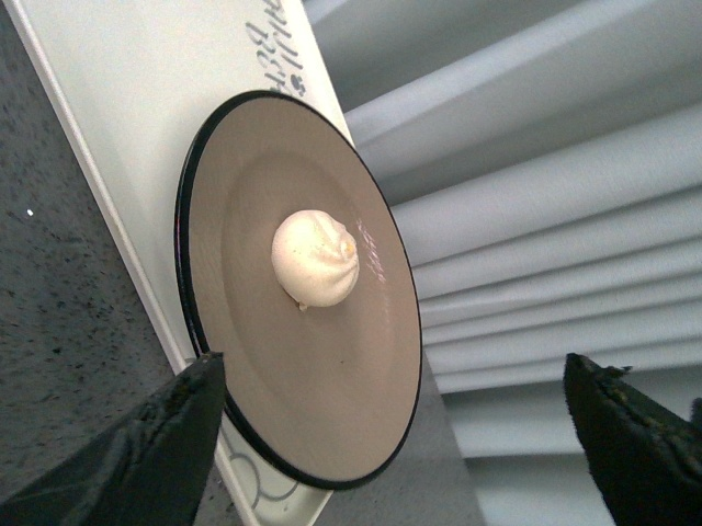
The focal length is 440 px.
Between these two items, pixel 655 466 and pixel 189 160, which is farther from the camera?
pixel 189 160

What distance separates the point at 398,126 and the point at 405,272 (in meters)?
0.144

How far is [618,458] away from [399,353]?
23.9 centimetres

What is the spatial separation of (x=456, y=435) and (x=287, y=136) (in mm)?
391

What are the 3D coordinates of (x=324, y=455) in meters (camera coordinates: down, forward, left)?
(0.090, 0.209, 0.013)

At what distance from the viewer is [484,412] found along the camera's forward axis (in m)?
0.491

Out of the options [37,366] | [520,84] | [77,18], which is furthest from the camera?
[520,84]

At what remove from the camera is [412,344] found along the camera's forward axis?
0.329 m

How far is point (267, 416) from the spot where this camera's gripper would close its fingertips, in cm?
10.6

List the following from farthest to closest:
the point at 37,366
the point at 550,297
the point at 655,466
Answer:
1. the point at 550,297
2. the point at 37,366
3. the point at 655,466

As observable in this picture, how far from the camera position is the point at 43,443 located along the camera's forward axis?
0.496 ft

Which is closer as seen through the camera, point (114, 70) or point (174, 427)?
point (174, 427)

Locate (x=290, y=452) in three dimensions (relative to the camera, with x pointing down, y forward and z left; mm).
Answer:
(78, 185, 26)

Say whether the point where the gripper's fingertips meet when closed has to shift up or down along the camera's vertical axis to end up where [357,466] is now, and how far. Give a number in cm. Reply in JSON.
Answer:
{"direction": "down", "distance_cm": 7.9}

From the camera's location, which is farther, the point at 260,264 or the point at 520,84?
the point at 520,84

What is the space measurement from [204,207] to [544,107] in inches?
12.11

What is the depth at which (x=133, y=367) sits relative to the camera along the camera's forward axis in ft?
0.611

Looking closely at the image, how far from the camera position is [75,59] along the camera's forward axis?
0.661 feet

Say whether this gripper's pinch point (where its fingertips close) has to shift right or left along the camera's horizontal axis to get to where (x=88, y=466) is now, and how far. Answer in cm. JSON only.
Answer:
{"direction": "left", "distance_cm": 4.6}

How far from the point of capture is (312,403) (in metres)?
0.236

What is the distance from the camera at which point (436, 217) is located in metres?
0.429

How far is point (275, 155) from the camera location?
0.845 ft

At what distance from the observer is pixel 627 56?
12.47 inches

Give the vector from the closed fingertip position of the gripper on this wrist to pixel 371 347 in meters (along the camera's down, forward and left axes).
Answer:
(0.034, 0.208, -0.006)

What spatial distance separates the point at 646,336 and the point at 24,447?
41.5cm

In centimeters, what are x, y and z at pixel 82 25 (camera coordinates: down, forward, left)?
(-11.9, 21.1, 13.1)

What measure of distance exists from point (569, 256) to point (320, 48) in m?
0.312
